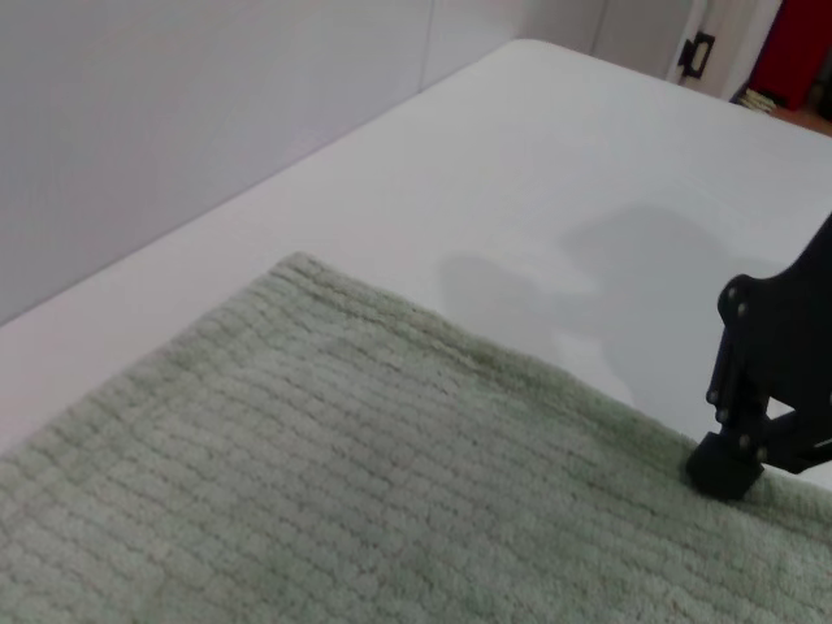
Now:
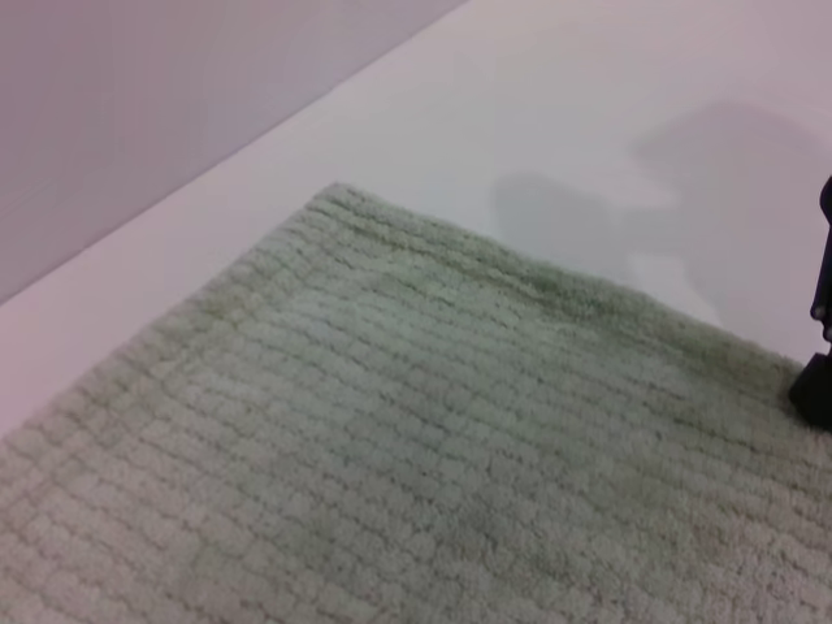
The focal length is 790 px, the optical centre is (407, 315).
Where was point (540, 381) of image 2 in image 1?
[474, 443]
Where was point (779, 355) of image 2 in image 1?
[677, 433]
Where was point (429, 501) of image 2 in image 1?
[374, 545]
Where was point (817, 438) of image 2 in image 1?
[706, 505]
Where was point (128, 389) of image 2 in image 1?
[98, 430]
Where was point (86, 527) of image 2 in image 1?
[57, 556]
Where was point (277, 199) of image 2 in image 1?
[241, 263]
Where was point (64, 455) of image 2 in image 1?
[37, 488]
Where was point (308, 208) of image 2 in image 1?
[272, 274]
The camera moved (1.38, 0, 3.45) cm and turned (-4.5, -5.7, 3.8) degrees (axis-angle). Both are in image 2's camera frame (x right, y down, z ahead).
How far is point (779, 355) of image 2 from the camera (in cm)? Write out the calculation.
Match in image 1: (677, 433)
Lens distortion: small
Without the rotation = (677, 433) rotated by (4.5, 5.7, -3.8) degrees = (771, 352)
Parallax in x = 771 - 779 = -8 px, too small to triangulate
Depth ≈ 28.0 cm
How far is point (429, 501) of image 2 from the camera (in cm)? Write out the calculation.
Match in image 1: (374, 545)
Lens distortion: small
Without the rotation = (374, 545) rotated by (4.5, 5.7, -3.8) degrees = (466, 478)
Parallax in x = 466 - 429 = 37 px
Pixels from centre = 466 - 407 = 59 px
Depth = (focal length * move right - pixels from centre * move ahead) / parallax = (790 * 1.38 - 59 * 3.45) / 37 = (1090.2 - 203.55) / 37 = 886.65 / 37 = 24.0 cm
